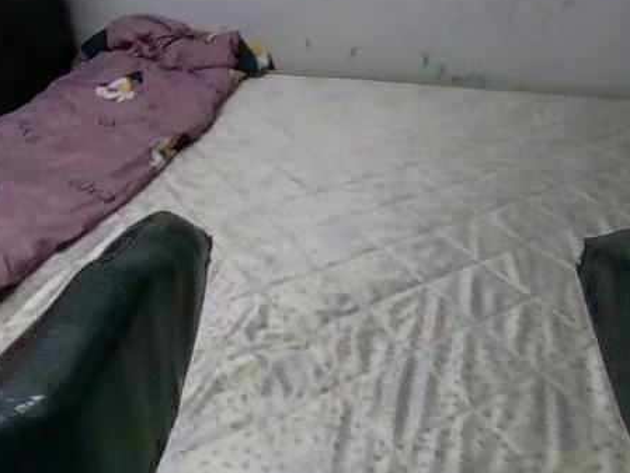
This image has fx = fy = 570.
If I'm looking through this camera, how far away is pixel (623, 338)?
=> About 0.088 m
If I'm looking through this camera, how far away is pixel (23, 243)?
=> About 0.810 m
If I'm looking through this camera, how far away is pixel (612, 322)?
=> About 0.091 m
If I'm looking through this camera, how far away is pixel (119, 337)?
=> About 0.067 m
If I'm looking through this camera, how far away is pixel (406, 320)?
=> About 0.679 m
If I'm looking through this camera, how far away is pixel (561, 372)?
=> About 0.602 m
